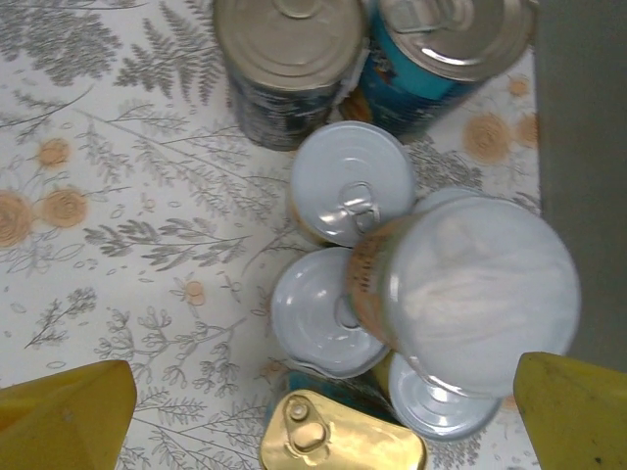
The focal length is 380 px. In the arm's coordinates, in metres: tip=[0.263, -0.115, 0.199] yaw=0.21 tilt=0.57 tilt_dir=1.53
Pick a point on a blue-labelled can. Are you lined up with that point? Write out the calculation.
Blue-labelled can: pixel (436, 49)
Going straight down, the gripper lands at: (288, 318)
Error right in the image ≈ 0.069 m
Error up in the image ≈ 0.133 m
Image right, in the arm's axes = (cos(yaw), sin(yaw)) = (cos(0.21), sin(0.21)) = (0.978, 0.208)
Image up, in the arm's axes = (-sin(yaw), cos(yaw)) = (-0.208, 0.978)
Move = error right × image right + error up × image up = 0.069 × (0.978, 0.208) + 0.133 × (-0.208, 0.978) = (0.040, 0.144) m
Goal = tip + move = (0.263, -0.115) + (0.040, 0.144) = (0.303, 0.029) m
Length of the move = √(0.040² + 0.144²) = 0.149 m
Lined up (within 0.02 m)? 0.149 ≥ 0.02, so no
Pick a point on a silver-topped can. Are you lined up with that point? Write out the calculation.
Silver-topped can: pixel (292, 51)
Going straight down, the gripper lands at: (288, 318)
Error right in the image ≈ -0.001 m
Error up in the image ≈ 0.130 m
Image right, in the arm's axes = (cos(yaw), sin(yaw)) = (cos(0.21), sin(0.21)) = (0.978, 0.208)
Image up, in the arm's axes = (-sin(yaw), cos(yaw)) = (-0.208, 0.978)
Move = error right × image right + error up × image up = -0.001 × (0.978, 0.208) + 0.130 × (-0.208, 0.978) = (-0.028, 0.127) m
Goal = tip + move = (0.263, -0.115) + (-0.028, 0.127) = (0.235, 0.012) m
Length of the move = √((-0.028)² + 0.127²) = 0.130 m
Lined up (within 0.02 m)? 0.130 ≥ 0.02, so no
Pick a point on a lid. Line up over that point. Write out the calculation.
Lid: pixel (354, 180)
Going straight down, the gripper lands at: (288, 318)
Error right in the image ≈ 0.039 m
Error up in the image ≈ 0.080 m
Image right, in the arm's axes = (cos(yaw), sin(yaw)) = (cos(0.21), sin(0.21)) = (0.978, 0.208)
Image up, in the arm's axes = (-sin(yaw), cos(yaw)) = (-0.208, 0.978)
Move = error right × image right + error up × image up = 0.039 × (0.978, 0.208) + 0.080 × (-0.208, 0.978) = (0.022, 0.086) m
Goal = tip + move = (0.263, -0.115) + (0.022, 0.086) = (0.285, -0.029) m
Length of the move = √(0.022² + 0.086²) = 0.089 m
Lined up before the move (within 0.02 m)? 0.089 ≥ 0.02, so no
